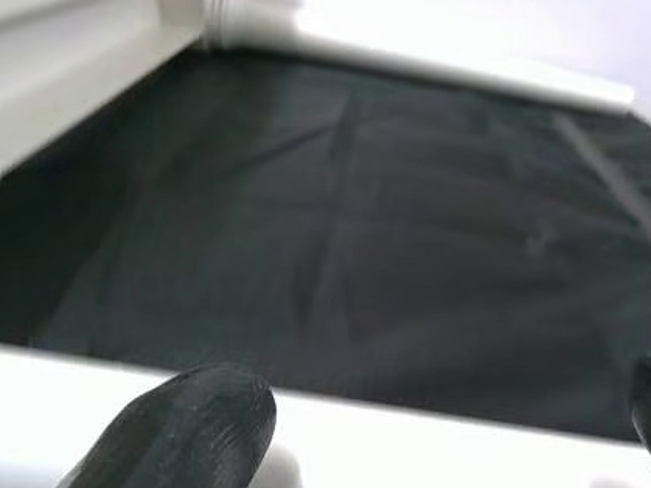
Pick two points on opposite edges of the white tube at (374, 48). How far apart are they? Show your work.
True size ≈ 35.6 cm
Opposite edges: (206, 14), (631, 100)
Size in pixels = sqrt((631 - 206)^2 + (100 - 14)^2) = 434 px
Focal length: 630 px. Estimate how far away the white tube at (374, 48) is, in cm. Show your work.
Depth = focal length * true size / size in pixels = 630 * 35.6 / 434 = 51.7 cm
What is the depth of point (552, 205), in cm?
33.8
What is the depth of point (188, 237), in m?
0.236
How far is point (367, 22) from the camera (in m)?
0.540
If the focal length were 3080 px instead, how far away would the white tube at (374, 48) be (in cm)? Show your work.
Depth = focal length * true size / size in pixels = 3080 * 35.6 / 434 = 252.6 cm
